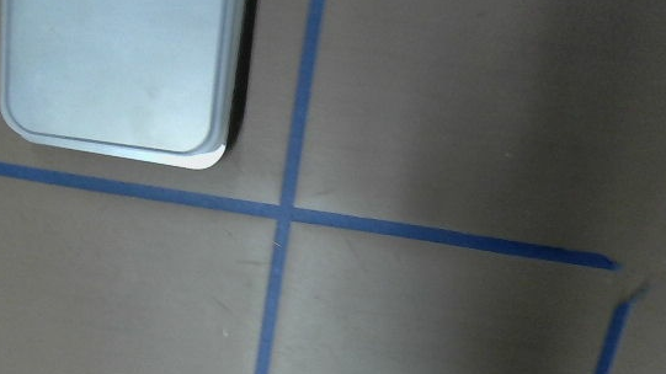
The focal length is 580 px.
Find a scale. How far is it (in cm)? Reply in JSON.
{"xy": [118, 62], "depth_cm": 40.4}
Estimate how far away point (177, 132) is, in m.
0.412
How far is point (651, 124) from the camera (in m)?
0.401
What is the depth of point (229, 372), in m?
0.457
